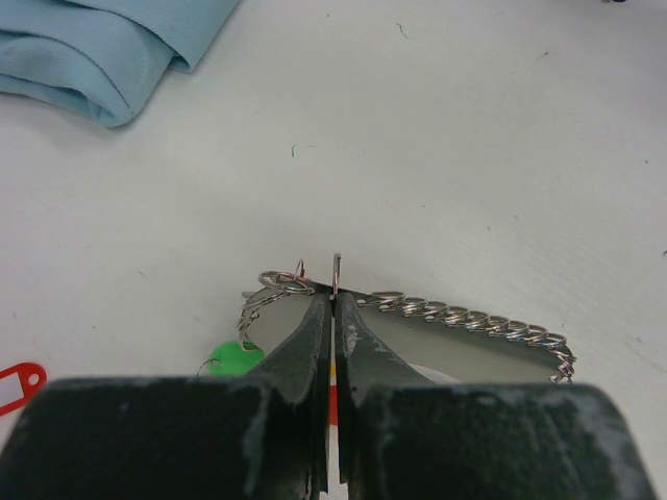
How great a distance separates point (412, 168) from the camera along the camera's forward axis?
268mm

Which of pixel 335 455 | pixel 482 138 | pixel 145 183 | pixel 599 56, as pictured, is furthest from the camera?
pixel 599 56

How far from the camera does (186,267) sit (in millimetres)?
241

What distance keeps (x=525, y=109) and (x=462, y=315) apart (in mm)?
160

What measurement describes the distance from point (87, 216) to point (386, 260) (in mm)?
186

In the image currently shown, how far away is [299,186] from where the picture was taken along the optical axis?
261mm

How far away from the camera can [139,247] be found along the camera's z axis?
24.4cm

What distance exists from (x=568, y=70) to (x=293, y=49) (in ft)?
0.676

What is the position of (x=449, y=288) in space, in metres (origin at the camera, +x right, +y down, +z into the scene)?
(0.065, 0.023, 0.242)

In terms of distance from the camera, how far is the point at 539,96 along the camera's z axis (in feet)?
0.958

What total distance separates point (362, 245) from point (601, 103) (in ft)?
0.686

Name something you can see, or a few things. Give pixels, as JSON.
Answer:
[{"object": "stiff red keyring", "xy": [332, 404]}]

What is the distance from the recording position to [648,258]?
0.830ft

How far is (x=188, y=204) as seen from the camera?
0.835ft

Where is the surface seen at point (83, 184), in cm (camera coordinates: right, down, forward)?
(-16.3, -4.1, 25.6)

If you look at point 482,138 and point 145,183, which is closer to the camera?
point 145,183

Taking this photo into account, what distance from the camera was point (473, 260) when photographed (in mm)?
248

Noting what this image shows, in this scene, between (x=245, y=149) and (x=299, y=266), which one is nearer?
(x=299, y=266)
